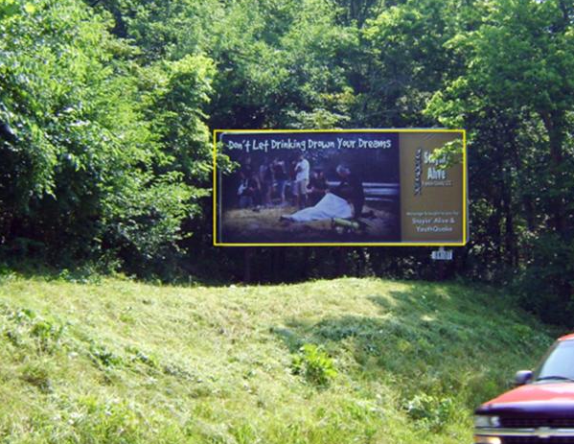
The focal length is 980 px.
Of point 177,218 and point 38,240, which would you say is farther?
point 177,218

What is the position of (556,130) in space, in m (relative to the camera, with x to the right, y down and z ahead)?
(7.28, -2.46, 26.09)

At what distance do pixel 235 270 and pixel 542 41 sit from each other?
460 inches

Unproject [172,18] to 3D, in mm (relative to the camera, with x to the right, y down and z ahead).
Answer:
(-3895, -6896, 33408)

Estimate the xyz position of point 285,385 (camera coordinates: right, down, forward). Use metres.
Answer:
(-0.03, 2.57, 15.32)

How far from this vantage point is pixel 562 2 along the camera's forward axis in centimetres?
2523

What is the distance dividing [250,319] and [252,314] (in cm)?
43

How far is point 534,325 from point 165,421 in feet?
49.4

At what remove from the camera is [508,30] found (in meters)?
24.9

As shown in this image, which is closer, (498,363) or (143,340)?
(143,340)

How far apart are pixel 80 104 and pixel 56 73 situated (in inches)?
29.8

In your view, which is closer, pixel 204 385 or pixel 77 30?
pixel 204 385

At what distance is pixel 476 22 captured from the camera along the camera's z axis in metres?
29.9

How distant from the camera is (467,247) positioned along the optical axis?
31043 mm

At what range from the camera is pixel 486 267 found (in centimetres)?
3116

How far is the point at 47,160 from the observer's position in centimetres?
1725

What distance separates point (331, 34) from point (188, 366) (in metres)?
22.5

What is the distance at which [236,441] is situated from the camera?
12521 millimetres

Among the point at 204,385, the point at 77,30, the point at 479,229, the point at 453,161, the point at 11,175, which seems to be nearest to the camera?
the point at 204,385

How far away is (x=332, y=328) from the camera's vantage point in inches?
736

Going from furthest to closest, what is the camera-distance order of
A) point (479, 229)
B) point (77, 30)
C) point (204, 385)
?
point (479, 229)
point (77, 30)
point (204, 385)

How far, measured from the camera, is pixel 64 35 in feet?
68.6

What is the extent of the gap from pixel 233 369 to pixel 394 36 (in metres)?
19.2
